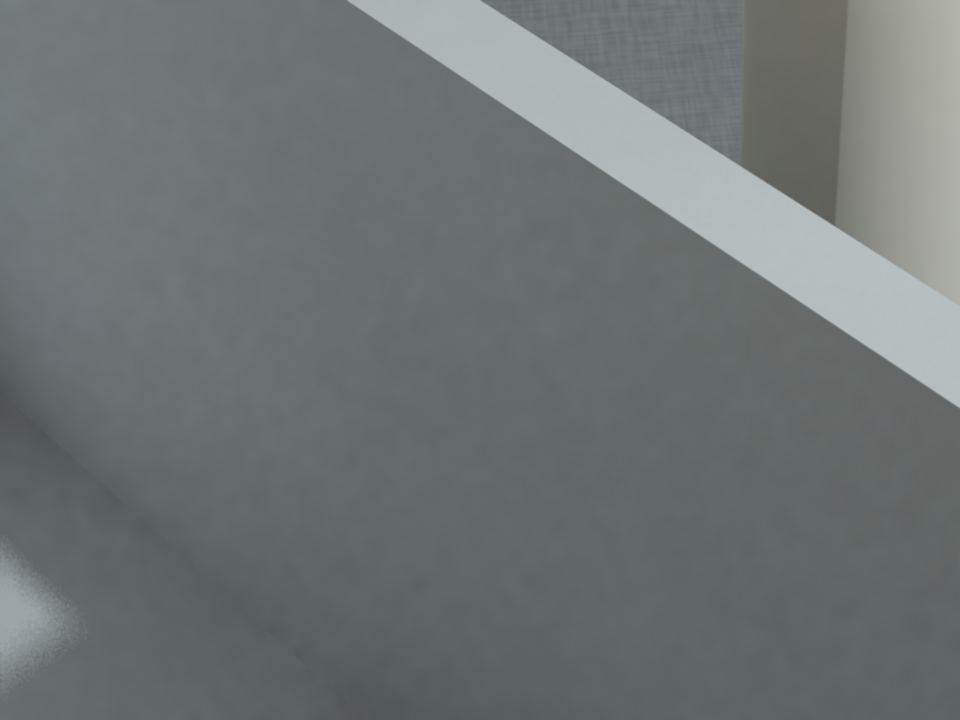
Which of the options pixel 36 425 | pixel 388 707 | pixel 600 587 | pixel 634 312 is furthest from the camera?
pixel 36 425

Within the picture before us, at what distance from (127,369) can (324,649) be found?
2.94 inches

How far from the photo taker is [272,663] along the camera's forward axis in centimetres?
56.5

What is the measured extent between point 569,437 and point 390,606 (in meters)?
0.112

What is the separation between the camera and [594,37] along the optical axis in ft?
6.062

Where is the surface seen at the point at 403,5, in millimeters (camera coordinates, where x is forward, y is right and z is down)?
(379, -12, -54)

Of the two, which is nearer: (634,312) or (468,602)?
(634,312)

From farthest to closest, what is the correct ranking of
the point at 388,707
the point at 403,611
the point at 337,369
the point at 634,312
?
the point at 388,707 > the point at 403,611 > the point at 337,369 > the point at 634,312

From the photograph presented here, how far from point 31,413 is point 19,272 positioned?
0.201 feet

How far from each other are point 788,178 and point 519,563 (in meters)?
0.088

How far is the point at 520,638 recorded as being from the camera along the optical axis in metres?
0.464

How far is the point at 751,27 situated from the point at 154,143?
12.3cm

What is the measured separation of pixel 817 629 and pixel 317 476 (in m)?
0.146

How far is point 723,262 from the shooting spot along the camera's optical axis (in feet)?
1.119

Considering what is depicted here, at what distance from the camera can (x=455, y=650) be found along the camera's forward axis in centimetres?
49.2

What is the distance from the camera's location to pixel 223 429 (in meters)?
0.522

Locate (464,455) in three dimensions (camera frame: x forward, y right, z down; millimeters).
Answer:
(439, -3, 17)

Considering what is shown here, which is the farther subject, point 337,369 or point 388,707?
point 388,707

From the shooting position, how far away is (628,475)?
1.299ft

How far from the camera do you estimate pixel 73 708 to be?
0.560 metres

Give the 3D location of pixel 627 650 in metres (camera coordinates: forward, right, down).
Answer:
(0.432, 0.025, 0.050)

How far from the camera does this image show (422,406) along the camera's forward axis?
1.446 ft

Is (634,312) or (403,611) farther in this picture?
(403,611)
